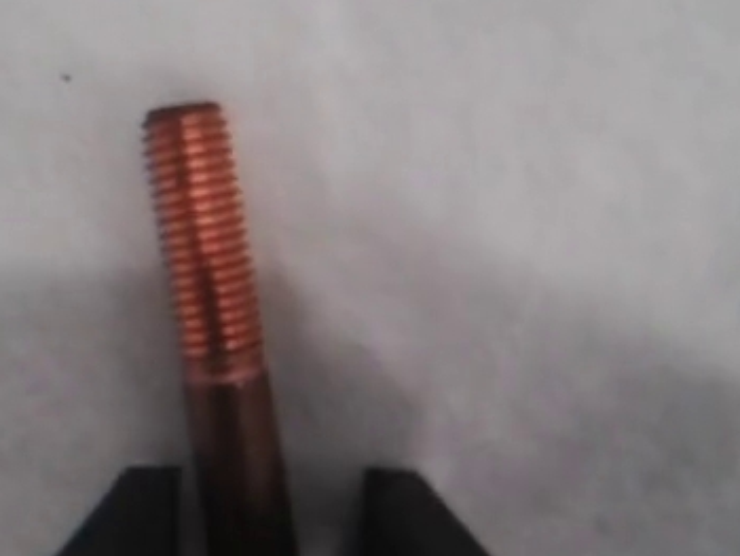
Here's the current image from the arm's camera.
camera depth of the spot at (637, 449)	124 millimetres.
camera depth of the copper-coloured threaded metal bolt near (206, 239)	107 millimetres.
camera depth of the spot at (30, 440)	127 millimetres.
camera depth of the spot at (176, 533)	107 millimetres.
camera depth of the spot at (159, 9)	115 millimetres.
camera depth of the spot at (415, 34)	115 millimetres.
